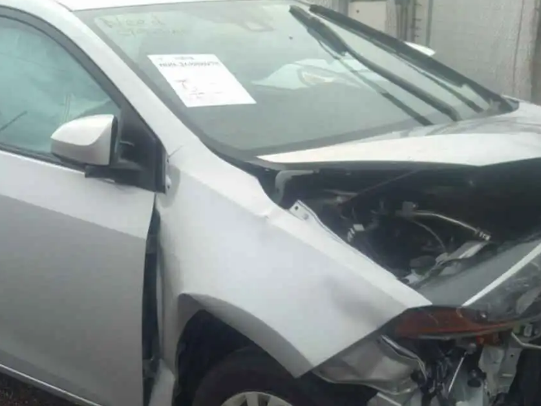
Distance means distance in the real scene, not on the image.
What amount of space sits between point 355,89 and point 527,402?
1.47 m

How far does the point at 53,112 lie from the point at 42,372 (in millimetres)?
945

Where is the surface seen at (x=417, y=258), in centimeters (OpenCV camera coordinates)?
(42, 16, 275)

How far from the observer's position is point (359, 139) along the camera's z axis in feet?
10.9

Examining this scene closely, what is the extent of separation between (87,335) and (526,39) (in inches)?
328

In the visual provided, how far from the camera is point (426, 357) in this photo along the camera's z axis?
8.28 ft

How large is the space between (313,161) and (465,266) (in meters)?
0.55

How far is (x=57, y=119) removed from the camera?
3409mm

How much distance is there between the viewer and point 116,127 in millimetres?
3018

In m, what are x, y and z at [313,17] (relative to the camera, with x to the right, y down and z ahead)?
(0.18, -0.79, 4.23)

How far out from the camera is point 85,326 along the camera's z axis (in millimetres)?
3207

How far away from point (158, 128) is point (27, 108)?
2.26 ft

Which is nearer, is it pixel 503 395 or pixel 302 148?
pixel 503 395

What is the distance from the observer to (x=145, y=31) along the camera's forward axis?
353 centimetres

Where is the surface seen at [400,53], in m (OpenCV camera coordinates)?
(0.56, -0.64, 4.25)

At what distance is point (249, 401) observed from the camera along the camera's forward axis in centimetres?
284

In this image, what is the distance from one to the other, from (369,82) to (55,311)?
1.49 metres

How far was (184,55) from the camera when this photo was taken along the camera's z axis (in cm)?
344

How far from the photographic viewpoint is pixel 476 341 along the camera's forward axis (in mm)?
2520
